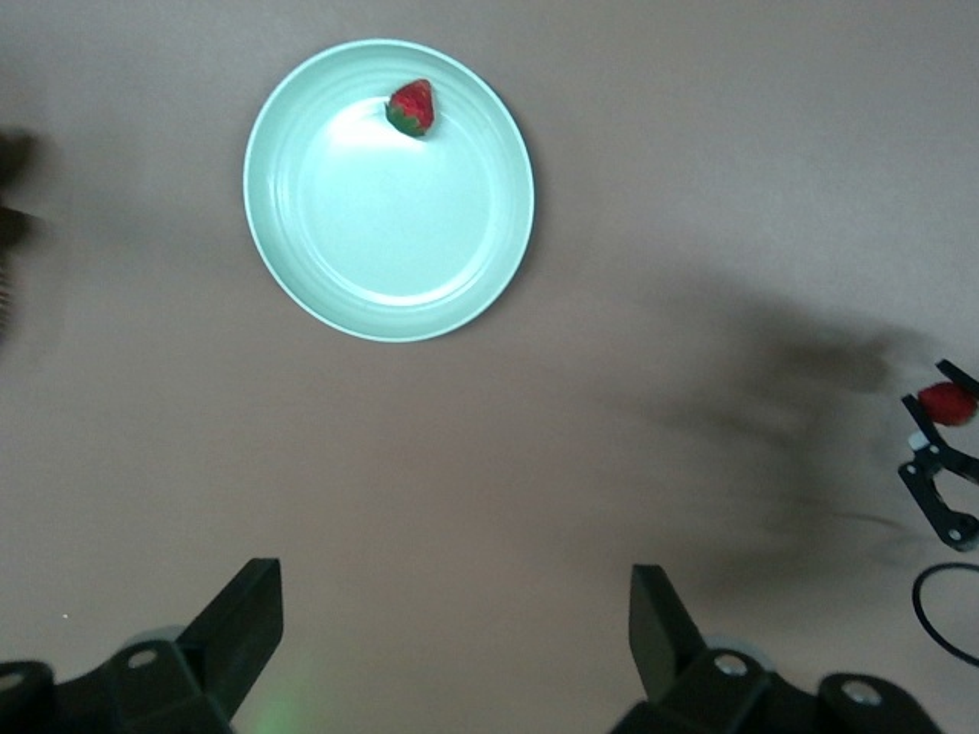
Q: Which is more likely to get stuck when fed through a small hole, the red strawberry near (409, 107) or the pale mint-green plate near (392, 233)?
A: the pale mint-green plate
Q: Which item needs only a narrow doorway for the arm to carry it through, the red strawberry near (409, 107) or the pale mint-green plate near (392, 233)?
A: the red strawberry
